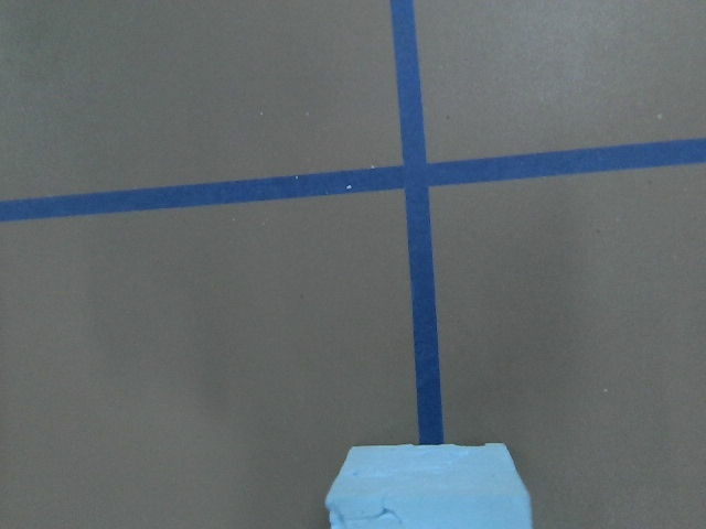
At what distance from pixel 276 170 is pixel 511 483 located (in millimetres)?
152

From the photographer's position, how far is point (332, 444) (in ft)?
0.695

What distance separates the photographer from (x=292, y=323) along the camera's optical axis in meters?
0.218

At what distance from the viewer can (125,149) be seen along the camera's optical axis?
0.767ft

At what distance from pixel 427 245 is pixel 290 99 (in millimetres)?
88

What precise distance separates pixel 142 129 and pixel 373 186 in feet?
0.361

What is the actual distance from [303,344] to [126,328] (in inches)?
3.21

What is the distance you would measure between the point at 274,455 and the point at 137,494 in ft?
0.211

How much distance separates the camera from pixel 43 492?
227 mm

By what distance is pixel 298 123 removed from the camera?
224 mm

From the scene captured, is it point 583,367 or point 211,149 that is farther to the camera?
point 211,149

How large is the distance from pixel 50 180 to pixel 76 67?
55 mm

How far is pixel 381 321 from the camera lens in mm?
213

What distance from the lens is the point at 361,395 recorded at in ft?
0.695

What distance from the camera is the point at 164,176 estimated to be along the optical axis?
9.07 inches

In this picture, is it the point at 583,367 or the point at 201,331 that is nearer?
the point at 583,367

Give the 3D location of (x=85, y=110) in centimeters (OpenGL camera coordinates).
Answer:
(-12.5, 7.1, -23.8)

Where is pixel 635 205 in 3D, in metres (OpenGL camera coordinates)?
(0.113, 0.023, -0.203)

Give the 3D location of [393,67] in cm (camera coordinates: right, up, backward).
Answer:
(1.7, 8.4, -22.0)

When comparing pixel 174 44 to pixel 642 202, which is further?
pixel 174 44

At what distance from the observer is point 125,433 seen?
0.224 meters
